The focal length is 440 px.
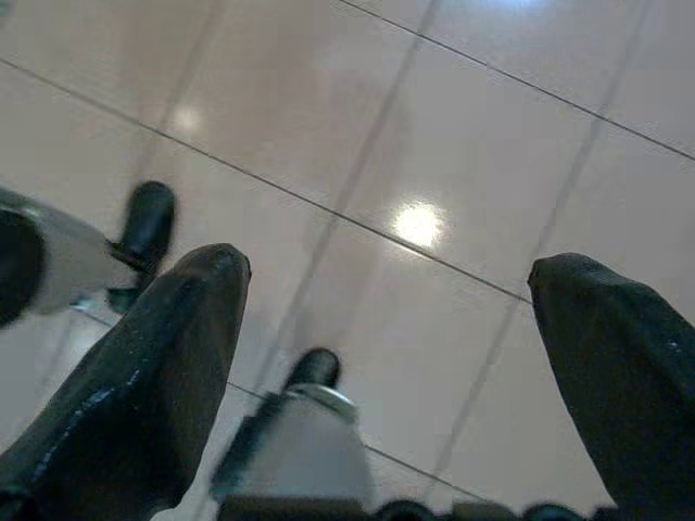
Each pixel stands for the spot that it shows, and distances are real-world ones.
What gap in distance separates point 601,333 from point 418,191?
0.576m

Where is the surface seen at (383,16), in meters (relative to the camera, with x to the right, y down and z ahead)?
(0.054, -0.344, 0.648)

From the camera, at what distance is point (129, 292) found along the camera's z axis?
545 mm

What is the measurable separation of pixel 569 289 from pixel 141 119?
685 millimetres

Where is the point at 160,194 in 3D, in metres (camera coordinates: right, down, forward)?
(-0.268, -0.080, 0.632)

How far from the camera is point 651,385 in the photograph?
0.209 ft

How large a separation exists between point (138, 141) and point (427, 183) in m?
0.426

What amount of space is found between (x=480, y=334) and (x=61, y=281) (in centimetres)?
51.7

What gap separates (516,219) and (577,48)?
0.269m

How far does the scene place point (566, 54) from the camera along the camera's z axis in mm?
645

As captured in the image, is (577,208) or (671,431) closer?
(671,431)

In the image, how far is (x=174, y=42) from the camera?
0.645m

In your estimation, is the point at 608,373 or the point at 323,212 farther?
the point at 323,212

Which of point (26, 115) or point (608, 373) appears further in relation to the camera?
point (26, 115)

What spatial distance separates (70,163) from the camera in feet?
2.114

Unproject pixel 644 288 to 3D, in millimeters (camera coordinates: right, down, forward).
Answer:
(51, 6, 75)

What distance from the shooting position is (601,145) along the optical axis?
64.4cm

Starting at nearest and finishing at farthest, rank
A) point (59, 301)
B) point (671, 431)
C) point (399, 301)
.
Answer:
1. point (671, 431)
2. point (59, 301)
3. point (399, 301)

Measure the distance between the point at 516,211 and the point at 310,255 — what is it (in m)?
0.306

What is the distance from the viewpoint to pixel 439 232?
2.088 ft

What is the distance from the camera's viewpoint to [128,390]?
5.7 cm

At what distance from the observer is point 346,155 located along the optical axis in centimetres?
64.3

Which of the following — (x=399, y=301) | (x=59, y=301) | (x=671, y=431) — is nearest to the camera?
(x=671, y=431)
